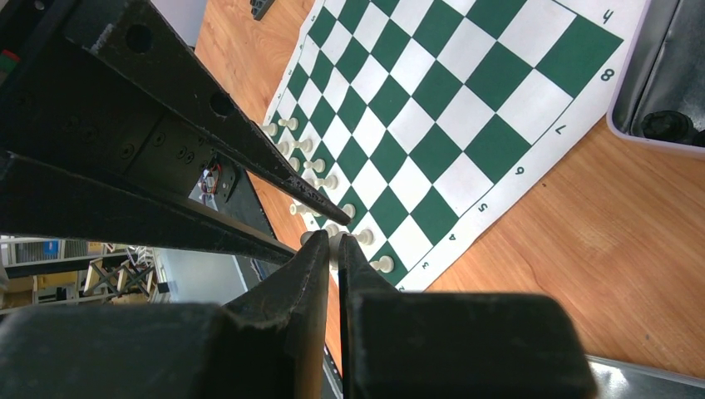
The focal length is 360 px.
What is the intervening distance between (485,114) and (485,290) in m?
0.13

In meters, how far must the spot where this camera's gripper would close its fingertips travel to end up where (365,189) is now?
0.21

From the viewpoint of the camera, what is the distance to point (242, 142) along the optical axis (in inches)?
5.20

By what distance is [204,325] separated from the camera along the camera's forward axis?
3.3cm

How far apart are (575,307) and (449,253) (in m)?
0.09

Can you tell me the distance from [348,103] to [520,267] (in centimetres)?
23.2

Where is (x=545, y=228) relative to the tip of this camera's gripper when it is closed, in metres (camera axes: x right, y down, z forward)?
(0.136, 0.002, 0.085)

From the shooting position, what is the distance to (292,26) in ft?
1.53

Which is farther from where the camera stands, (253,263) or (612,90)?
(253,263)

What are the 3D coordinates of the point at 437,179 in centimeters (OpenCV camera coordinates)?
(7.3, -1.4, 29.5)

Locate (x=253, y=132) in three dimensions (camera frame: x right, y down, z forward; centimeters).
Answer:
(-3.6, -2.4, 13.4)

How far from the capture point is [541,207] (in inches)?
9.28

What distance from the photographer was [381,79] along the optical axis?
34.3 centimetres

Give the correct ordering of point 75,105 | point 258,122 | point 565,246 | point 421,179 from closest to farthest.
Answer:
point 75,105 → point 565,246 → point 421,179 → point 258,122

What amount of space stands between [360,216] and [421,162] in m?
0.09

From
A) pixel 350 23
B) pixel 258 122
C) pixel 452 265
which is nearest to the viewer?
pixel 452 265

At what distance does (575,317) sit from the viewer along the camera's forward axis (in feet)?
0.73

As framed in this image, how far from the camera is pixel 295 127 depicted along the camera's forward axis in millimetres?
453

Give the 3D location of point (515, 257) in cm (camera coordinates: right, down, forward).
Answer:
(11.7, 4.2, 24.9)

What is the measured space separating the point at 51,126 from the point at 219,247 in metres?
0.06

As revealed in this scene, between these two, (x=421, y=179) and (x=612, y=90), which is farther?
(x=421, y=179)

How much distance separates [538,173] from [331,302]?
0.21 m

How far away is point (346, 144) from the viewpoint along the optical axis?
1.259 ft

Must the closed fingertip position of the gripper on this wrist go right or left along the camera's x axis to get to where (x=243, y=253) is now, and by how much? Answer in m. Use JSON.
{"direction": "left", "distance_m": 0.036}

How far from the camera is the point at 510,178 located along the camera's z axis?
250 millimetres

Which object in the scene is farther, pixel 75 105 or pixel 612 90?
pixel 612 90

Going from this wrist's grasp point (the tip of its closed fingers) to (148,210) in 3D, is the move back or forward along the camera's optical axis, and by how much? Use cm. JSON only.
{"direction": "back", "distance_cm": 3.1}
